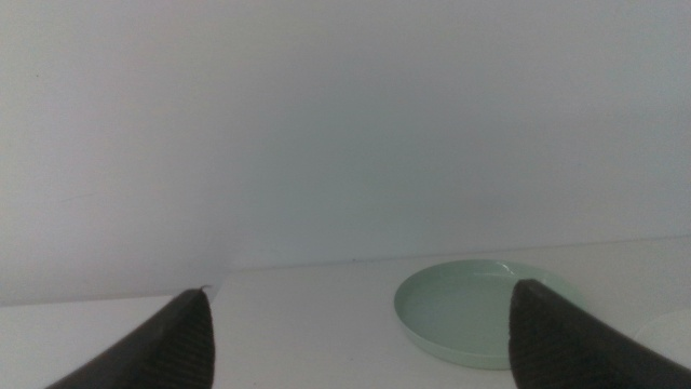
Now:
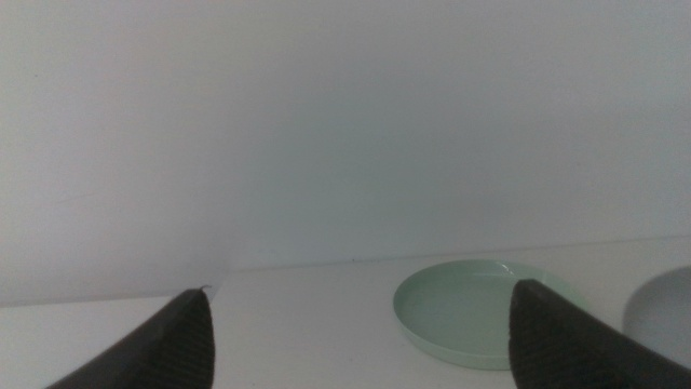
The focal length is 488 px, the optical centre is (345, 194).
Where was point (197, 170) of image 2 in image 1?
[197, 169]
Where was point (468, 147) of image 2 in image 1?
[469, 147]
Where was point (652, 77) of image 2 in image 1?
[654, 77]
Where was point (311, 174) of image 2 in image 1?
[312, 174]
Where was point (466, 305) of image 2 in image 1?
[468, 305]
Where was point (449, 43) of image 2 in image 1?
[450, 43]
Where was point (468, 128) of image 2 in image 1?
[469, 127]
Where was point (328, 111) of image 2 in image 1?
[329, 111]
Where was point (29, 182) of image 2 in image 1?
[30, 181]
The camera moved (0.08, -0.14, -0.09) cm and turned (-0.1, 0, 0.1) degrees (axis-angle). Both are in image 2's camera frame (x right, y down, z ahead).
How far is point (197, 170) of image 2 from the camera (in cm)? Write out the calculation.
Same point in image 1: (197, 169)
Lens distortion: small
Without the rotation = (197, 169) rotated by (0.1, 0, -0.1) degrees = (197, 168)
Disparity in y = 168 - 170 = -2 px, too small to triangulate
Estimated depth ≈ 62.4 cm
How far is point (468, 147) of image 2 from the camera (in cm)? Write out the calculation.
Same point in image 1: (469, 147)
Lens distortion: small
Without the rotation = (469, 147) rotated by (0.1, 0, -0.1) degrees = (469, 146)
Disparity in x = 469 - 468 = 1 px, too small to triangulate
Estimated depth ≈ 60.9 cm
